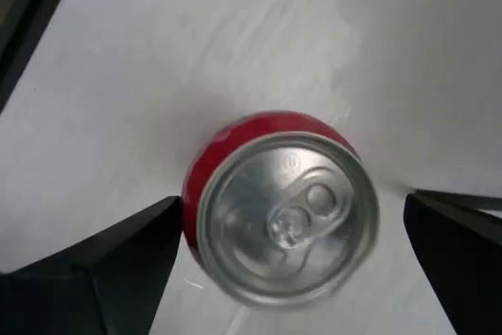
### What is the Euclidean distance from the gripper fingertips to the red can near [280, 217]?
I estimate 2.3 centimeters.

